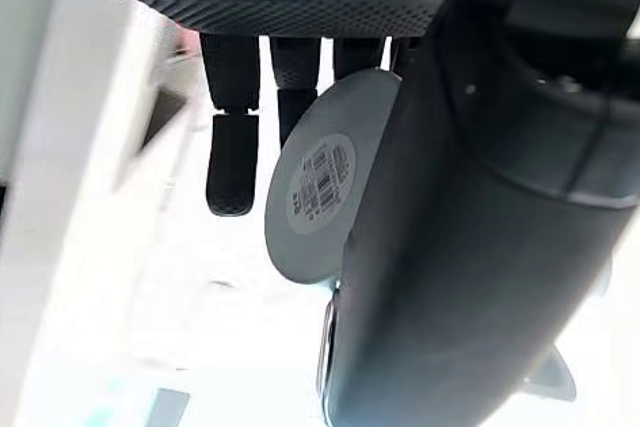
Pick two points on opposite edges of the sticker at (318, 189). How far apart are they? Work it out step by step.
True size ~ 3.3 cm
Edges: (297, 233), (345, 137)
Size in the image = sqrt((345 - 297)**2 + (233 - 137)**2) = 107 px
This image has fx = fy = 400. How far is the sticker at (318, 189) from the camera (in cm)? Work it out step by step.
Depth = focal length * true size / size in the image = 400 * 3.3 / 107 = 12.3 cm
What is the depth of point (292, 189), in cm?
13.8
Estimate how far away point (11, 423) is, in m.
0.30
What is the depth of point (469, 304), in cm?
5.9
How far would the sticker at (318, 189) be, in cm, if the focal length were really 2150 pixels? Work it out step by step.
Depth = focal length * true size / size in the image = 2150 * 3.3 / 107 = 66.3 cm
